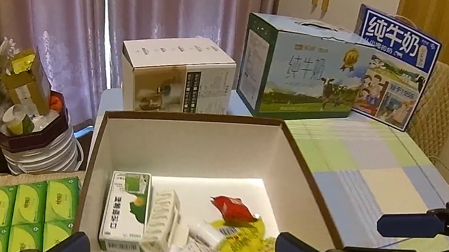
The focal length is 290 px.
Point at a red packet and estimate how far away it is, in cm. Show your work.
Location: (231, 207)
Opposite edges: (219, 195), (245, 225)
Size in the image = √((245 - 219)² + (225 - 195)²) = 40 px
True size ≈ 5.2 cm
Depth = focal length · true size / size in the image = 290 · 5.2 / 40 = 37.7 cm
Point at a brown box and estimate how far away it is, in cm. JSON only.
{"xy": [191, 117], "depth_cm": 35.9}
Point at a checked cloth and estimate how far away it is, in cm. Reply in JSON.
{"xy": [373, 167], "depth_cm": 48.5}
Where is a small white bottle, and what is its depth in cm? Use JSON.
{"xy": [204, 233], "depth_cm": 33.3}
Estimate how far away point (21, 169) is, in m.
0.875
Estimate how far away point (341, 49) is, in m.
0.472
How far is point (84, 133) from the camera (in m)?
1.439
